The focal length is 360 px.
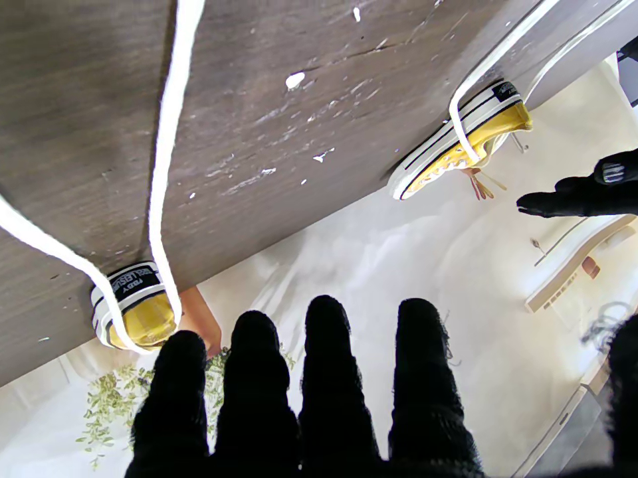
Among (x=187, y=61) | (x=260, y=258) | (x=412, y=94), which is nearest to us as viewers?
(x=187, y=61)

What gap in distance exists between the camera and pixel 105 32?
0.331ft

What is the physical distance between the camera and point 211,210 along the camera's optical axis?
28.1cm

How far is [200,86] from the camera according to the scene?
0.472 feet

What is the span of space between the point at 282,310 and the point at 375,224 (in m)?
0.26

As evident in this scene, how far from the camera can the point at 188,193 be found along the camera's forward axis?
0.746 ft

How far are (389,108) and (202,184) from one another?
172mm

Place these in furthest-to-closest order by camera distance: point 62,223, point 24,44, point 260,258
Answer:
point 260,258, point 62,223, point 24,44

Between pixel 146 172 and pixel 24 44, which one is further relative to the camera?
pixel 146 172

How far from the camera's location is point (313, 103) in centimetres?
21.6

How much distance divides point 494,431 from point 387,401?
0.764 ft

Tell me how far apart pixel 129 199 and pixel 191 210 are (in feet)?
0.21

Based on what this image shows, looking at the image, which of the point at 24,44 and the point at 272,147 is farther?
the point at 272,147

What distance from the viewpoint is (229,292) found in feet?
1.89

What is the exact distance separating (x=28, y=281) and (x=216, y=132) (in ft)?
0.53

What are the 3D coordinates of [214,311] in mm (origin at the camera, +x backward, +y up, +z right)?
(-560, -113, -164)

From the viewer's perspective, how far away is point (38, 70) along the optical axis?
0.10 meters

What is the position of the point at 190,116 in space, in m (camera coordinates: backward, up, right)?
(-0.157, 0.054, -0.056)

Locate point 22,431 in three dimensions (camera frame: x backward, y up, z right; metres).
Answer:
(-0.426, -0.243, -0.372)

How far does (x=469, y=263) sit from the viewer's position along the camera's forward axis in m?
0.78

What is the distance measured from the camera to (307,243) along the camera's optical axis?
0.65m

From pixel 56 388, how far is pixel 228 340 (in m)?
0.23

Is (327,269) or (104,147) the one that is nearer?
(104,147)
